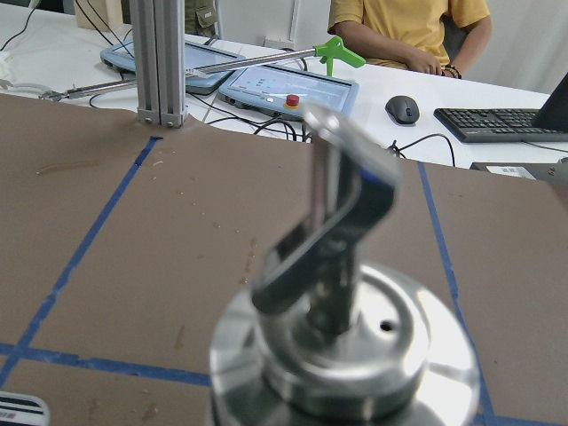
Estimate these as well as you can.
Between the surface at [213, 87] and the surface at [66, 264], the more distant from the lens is the surface at [213, 87].
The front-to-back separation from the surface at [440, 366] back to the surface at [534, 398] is 19.5 cm.
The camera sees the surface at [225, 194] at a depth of 52.2 cm.
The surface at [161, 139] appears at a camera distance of 59.3 cm.
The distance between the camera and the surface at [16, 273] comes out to 39.1 cm.
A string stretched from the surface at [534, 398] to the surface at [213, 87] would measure 82.3 cm.
